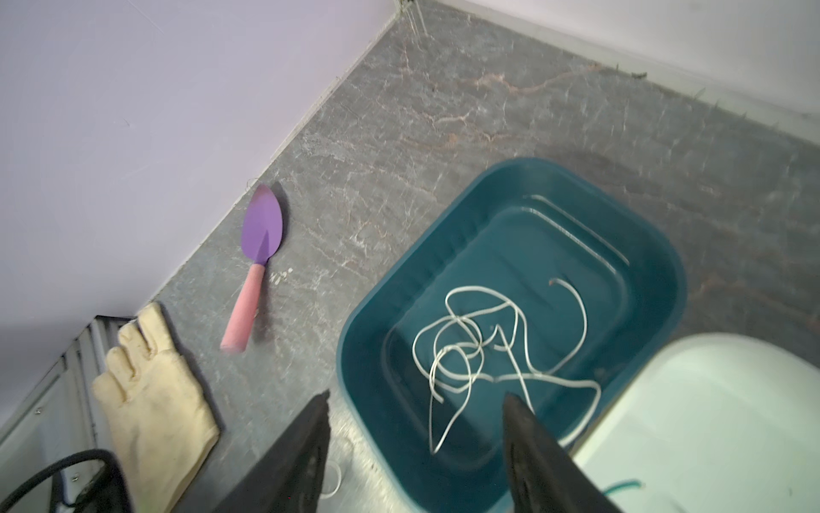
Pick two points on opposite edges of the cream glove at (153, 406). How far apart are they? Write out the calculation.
Actual span ≈ 23.8 cm
Endpoints: (125, 325), (183, 490)
Span in the image = sqrt((183 - 125)^2 + (490 - 325)^2) = 175 px
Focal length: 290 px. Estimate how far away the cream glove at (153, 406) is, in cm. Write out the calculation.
Depth = focal length * actual span / span in the image = 290 * 23.8 / 175 = 39.4 cm
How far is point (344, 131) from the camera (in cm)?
41.1
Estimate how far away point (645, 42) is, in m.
0.299
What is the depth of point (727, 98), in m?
0.269
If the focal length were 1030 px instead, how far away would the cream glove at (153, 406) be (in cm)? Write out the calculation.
Depth = focal length * actual span / span in the image = 1030 * 23.8 / 175 = 140.1 cm
